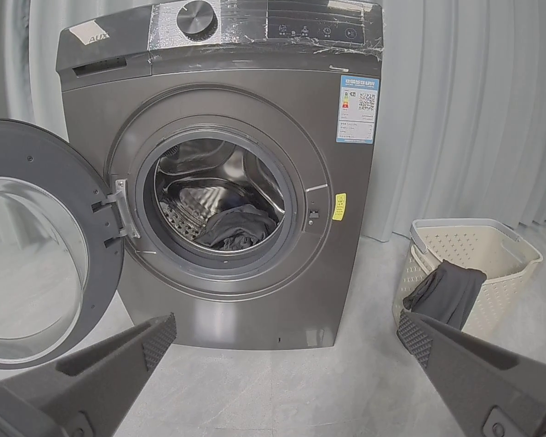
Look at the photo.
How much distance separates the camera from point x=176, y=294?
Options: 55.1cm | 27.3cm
55.1cm
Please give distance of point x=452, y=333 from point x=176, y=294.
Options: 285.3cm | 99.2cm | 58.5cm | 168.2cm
58.5cm
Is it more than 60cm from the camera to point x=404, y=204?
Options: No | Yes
Yes
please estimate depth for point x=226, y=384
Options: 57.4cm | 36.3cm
57.4cm
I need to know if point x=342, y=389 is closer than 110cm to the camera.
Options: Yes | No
Yes
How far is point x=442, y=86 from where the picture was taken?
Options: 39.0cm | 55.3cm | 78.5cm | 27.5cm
78.5cm
